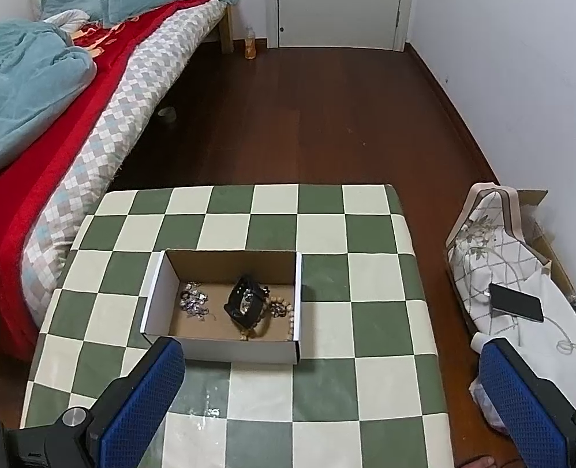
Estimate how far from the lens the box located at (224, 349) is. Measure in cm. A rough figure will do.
roughly 38 centimetres
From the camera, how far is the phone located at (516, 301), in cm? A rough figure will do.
roughly 69 centimetres
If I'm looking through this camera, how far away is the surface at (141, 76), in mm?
roughly 948 millimetres
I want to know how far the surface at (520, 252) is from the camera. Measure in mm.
roughly 793 millimetres
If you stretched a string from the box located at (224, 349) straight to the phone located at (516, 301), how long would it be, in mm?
roughly 669 millimetres
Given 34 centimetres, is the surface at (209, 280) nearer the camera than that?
no
